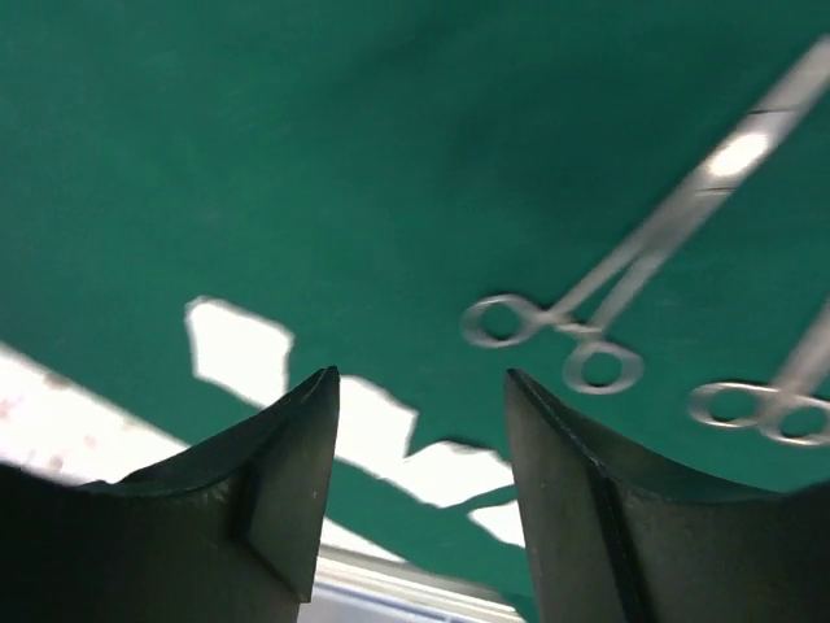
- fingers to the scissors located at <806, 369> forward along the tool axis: 0.020 m.
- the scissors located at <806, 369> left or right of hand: Right.
